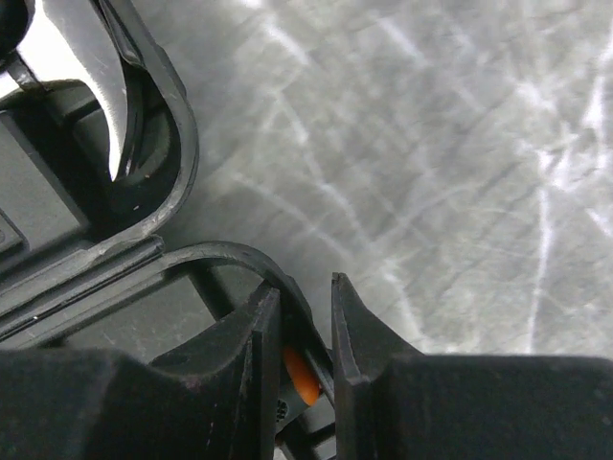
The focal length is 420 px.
Which is the more distant of the spot at pixel x=125, y=48 and the spot at pixel x=566, y=405?
a: the spot at pixel x=125, y=48
b: the spot at pixel x=566, y=405

a: the spot at pixel x=125, y=48

Tell me the distance between the camera and the spot at pixel x=395, y=139.
a: 21.6 centimetres
b: 7.4 centimetres
c: 10.6 centimetres
d: 15.1 centimetres

d: 15.1 centimetres

what is distance of the spot at pixel x=229, y=45 to the camera
a: 26.2 centimetres
b: 14.1 centimetres
c: 48.8 centimetres

b: 14.1 centimetres

Could you check if the spot at pixel x=15, y=79 is closer to the camera than 5.1 centimetres?
a: No
b: Yes

a: No

Can you tell how far the spot at pixel x=406, y=90 is from the camera?
a: 14.7 centimetres
b: 26.4 centimetres
c: 47.3 centimetres

a: 14.7 centimetres

